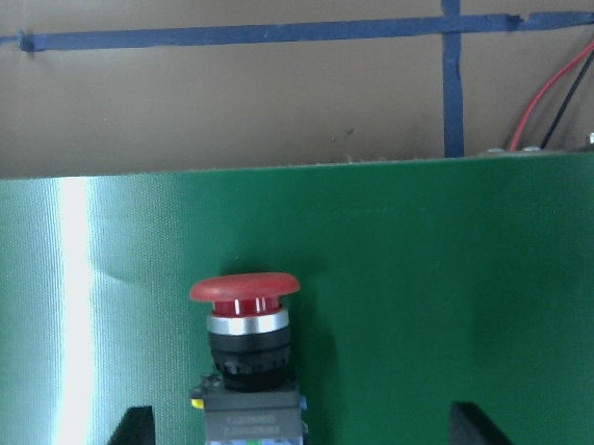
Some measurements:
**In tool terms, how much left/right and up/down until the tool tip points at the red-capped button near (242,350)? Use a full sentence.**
You point straight at the red-capped button near (242,350) after moving 19 mm left and 17 mm up.

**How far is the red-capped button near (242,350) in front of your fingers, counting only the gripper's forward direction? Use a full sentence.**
To be level with the red-capped button near (242,350), the gripper must still advance 16 mm.

